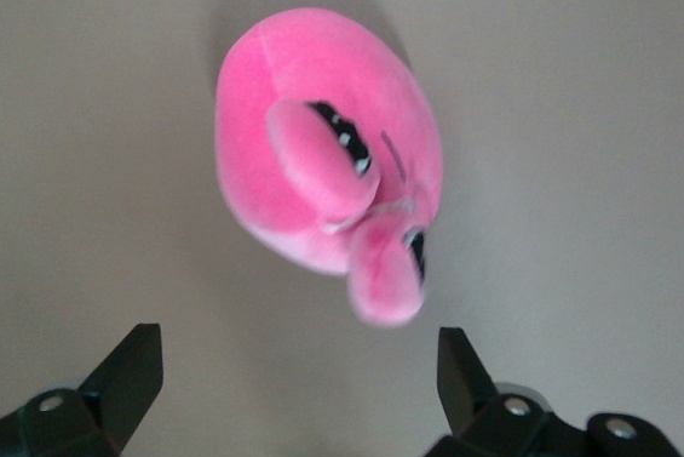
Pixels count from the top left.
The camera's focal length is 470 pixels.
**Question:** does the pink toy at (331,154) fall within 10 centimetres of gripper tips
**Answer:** yes

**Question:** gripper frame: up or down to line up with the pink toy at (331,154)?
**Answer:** up

